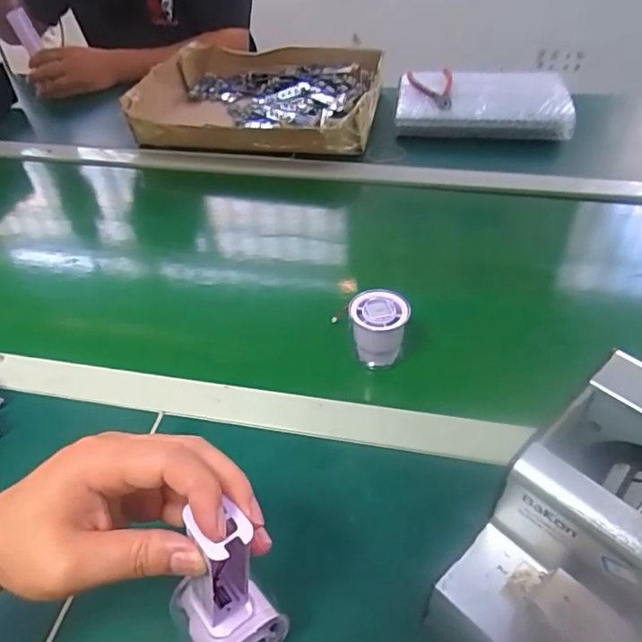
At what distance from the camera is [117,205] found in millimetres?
1692

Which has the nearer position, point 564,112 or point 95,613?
point 95,613

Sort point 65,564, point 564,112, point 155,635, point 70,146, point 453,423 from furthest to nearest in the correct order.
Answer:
point 70,146, point 564,112, point 453,423, point 155,635, point 65,564

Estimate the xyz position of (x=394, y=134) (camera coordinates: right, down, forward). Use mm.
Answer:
(118, -300, 871)

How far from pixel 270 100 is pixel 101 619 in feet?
2.76

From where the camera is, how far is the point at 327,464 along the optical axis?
0.46 metres

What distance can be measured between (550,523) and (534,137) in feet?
2.32

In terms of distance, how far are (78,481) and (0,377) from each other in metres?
0.34

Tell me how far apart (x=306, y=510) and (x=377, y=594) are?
0.274 feet

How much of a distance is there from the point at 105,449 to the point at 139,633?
182mm

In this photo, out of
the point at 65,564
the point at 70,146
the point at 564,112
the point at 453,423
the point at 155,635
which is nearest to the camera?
the point at 65,564

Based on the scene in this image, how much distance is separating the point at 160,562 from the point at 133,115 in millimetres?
782

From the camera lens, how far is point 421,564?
393 mm

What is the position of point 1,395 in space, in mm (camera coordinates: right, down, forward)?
(-311, 73, 526)

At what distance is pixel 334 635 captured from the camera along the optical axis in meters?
0.37

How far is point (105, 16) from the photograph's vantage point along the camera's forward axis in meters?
1.21

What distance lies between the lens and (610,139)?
86.0cm

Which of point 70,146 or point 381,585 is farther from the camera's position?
point 70,146

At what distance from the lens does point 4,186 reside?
1.00m

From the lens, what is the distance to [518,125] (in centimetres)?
83.9

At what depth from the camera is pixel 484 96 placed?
864 mm

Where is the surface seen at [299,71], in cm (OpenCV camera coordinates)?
(-3.9, -46.0, 99.6)

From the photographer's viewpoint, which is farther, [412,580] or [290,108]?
[290,108]
